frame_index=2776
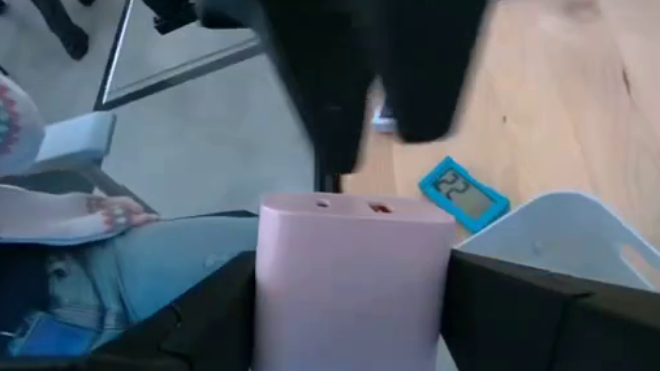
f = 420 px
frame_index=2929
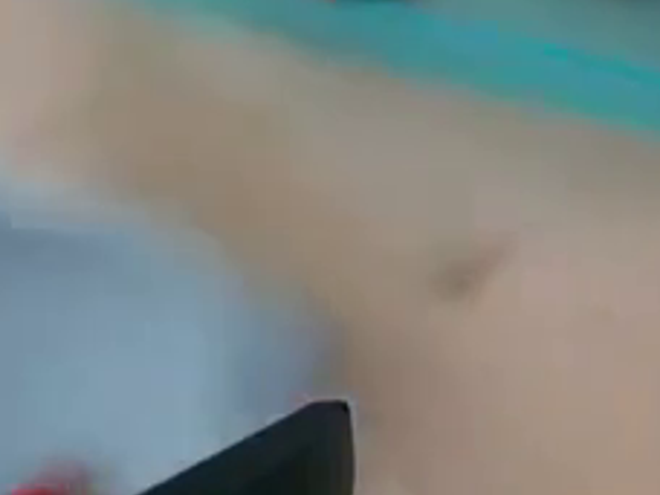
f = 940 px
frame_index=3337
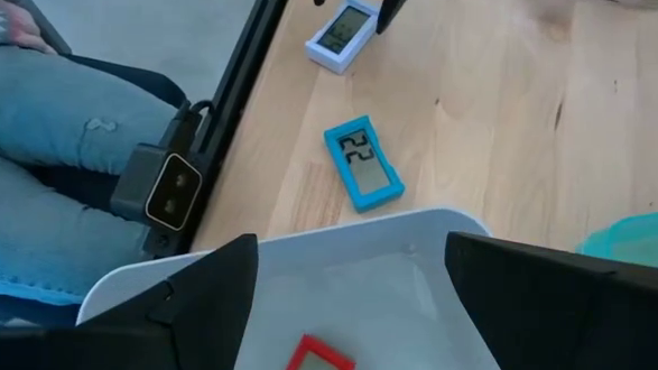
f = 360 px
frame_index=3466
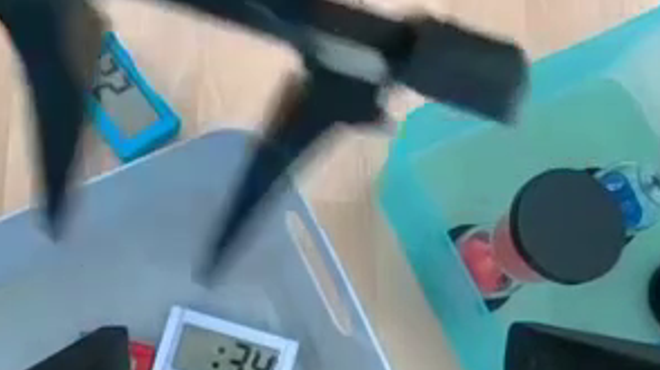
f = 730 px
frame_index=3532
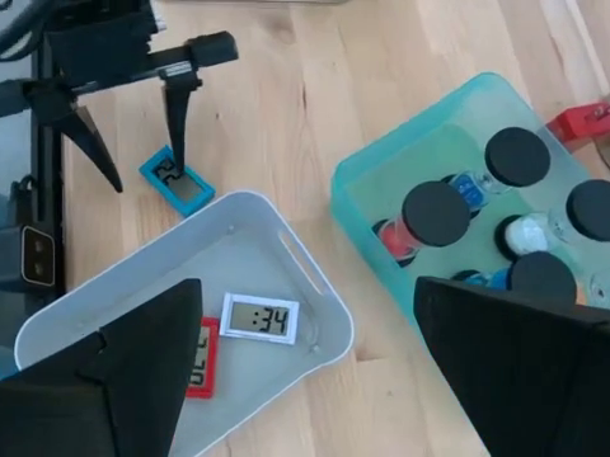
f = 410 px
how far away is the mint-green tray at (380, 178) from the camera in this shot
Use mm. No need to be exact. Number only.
402
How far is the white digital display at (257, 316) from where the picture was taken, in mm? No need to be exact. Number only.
340
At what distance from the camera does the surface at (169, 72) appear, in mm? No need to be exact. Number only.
295
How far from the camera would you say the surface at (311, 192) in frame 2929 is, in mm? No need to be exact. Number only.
274
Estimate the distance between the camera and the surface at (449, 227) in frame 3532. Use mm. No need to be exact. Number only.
288
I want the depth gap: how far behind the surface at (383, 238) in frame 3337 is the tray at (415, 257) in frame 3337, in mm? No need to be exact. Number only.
35
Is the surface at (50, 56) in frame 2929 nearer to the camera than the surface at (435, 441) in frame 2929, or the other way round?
surface at (435, 441) in frame 2929
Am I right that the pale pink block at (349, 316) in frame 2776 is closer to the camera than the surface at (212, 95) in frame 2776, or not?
yes
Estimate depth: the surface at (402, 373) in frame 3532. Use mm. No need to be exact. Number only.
359
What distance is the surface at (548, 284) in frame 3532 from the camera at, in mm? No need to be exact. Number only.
288
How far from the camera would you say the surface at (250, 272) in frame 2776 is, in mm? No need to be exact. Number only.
91
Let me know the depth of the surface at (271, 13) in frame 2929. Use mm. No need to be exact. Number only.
285
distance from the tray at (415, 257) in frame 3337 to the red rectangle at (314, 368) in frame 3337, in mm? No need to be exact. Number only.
93
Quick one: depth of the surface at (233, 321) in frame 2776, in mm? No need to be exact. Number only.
79
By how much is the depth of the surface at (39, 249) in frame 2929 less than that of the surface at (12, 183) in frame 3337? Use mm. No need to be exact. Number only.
237
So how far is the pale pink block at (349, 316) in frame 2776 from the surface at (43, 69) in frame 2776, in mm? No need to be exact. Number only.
3429
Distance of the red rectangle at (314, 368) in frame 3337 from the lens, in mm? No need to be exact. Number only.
212
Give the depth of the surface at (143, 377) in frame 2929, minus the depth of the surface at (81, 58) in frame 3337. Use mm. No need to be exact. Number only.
-389
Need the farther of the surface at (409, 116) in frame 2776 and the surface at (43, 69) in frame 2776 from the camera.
surface at (43, 69) in frame 2776
